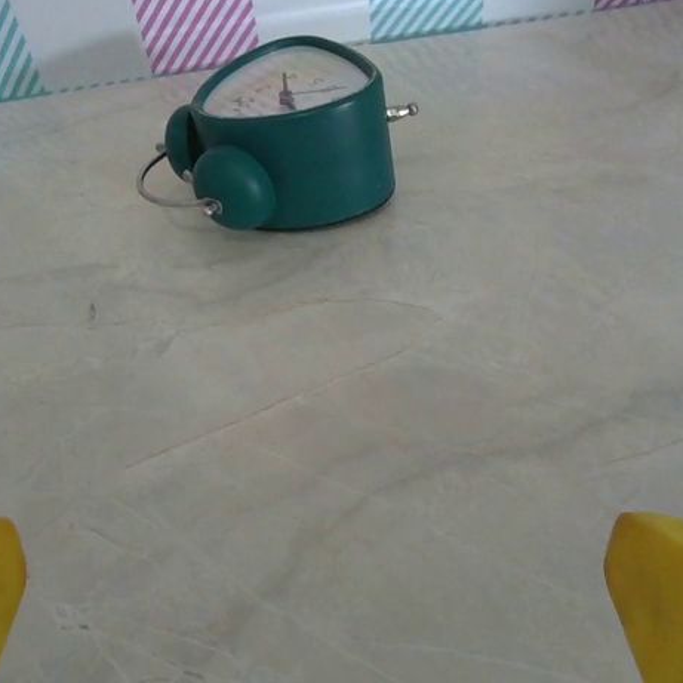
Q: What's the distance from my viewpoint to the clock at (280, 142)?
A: The estimated depth of the clock at (280, 142) from the camera is 22.6 cm.
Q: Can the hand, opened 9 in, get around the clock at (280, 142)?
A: Yes
